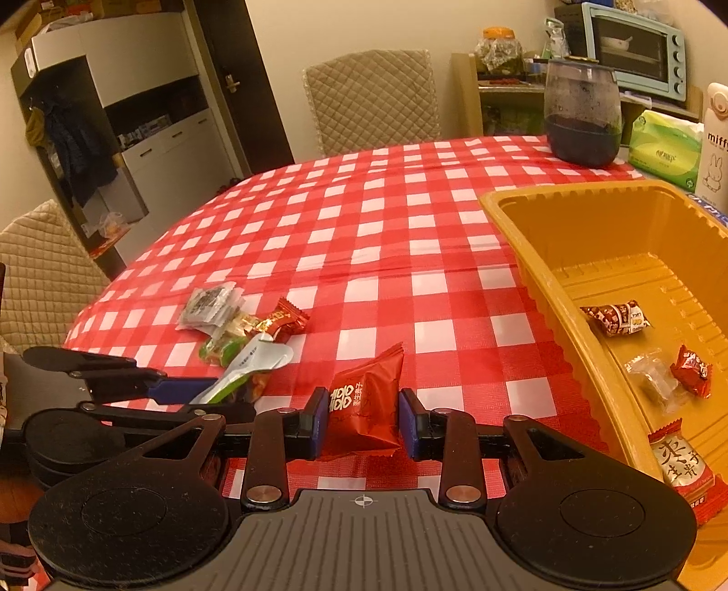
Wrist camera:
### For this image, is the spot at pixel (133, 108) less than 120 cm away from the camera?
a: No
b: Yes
a

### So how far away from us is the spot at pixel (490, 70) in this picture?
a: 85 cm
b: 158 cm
a

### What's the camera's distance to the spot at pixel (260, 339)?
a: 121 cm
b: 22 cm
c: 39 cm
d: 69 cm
b

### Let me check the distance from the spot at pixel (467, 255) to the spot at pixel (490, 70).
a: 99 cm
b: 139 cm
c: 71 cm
a

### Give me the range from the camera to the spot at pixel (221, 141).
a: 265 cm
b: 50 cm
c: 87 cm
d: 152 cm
a

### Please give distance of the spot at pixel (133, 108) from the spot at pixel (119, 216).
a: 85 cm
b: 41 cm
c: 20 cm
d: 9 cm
a

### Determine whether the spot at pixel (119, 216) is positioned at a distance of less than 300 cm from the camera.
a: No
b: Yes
b

